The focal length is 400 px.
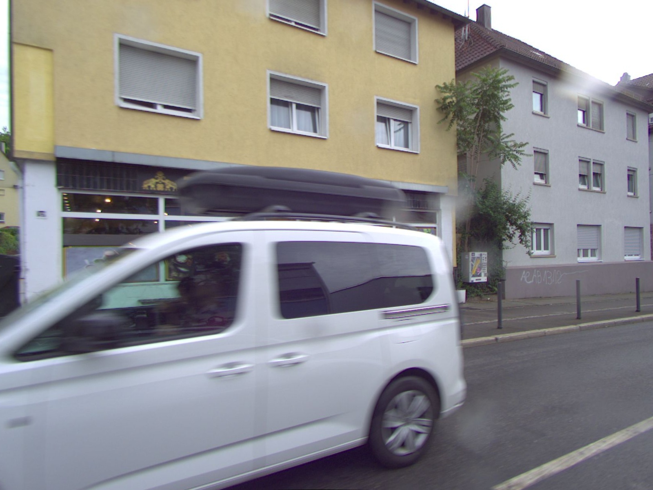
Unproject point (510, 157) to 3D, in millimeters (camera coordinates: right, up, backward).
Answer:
(7244, 3294, -15949)

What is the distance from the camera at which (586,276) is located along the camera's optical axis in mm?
18647

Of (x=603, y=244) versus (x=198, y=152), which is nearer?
(x=198, y=152)

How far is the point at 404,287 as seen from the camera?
3.10m

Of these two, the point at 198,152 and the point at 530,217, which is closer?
the point at 198,152

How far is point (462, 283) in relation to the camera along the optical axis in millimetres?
3508

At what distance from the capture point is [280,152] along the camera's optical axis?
10547 millimetres

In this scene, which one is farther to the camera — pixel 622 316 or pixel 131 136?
pixel 622 316

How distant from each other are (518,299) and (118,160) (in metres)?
12.9

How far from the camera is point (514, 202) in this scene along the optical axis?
13890mm

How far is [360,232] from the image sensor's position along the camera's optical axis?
3021mm

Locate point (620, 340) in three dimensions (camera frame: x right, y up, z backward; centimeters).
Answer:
(539, -168, -743)

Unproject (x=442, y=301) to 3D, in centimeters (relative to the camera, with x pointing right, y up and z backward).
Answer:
(94, -44, -327)

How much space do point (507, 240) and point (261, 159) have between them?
34.6ft

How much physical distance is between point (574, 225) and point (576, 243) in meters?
0.87

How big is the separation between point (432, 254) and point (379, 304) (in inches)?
29.6

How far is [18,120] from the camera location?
25.4 ft

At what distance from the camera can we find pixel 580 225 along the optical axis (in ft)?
62.3

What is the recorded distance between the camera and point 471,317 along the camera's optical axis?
341 cm

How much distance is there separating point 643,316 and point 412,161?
293 inches

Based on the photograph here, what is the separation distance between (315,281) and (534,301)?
13.3 metres

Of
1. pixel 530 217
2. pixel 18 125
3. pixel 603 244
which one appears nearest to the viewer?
pixel 18 125

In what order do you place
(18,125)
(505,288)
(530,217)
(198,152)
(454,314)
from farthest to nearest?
(530,217)
(505,288)
(198,152)
(18,125)
(454,314)
